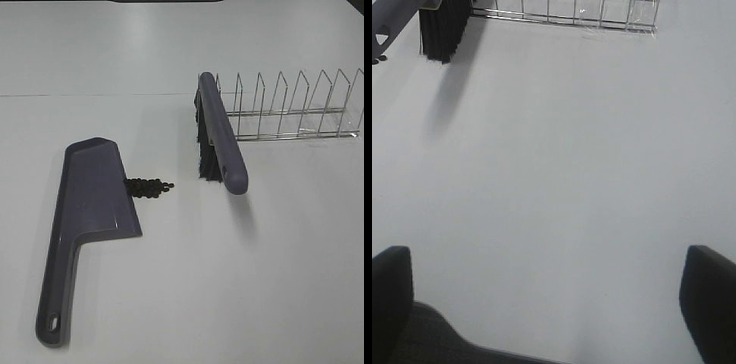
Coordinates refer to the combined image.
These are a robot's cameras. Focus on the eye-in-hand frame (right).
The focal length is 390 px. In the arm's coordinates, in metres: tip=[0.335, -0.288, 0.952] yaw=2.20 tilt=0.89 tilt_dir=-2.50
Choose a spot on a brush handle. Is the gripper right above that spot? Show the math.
Brush handle: at (380, 27)
Spot straight below the gripper: (544, 351)
Error right in the picture ≈ -0.142 m
Error up in the picture ≈ 0.250 m
Picture right, in the arm's axes = (cos(yaw), sin(yaw)) = (cos(2.20), sin(2.20)) = (-0.589, 0.808)
Picture up, in the arm's axes = (-sin(yaw), cos(yaw)) = (-0.808, -0.589)
Move = error right × picture right + error up × picture up = -0.142 × (-0.589, 0.808) + 0.250 × (-0.808, -0.589) = (-0.118, -0.262) m
Target = tip + move = (0.335, -0.288) + (-0.118, -0.262) = (0.217, -0.550) m
Distance to move = √((-0.118)² + (-0.262)²) = 0.287 m
Lined up (within 0.02 m)? 0.287 ≥ 0.02, so no
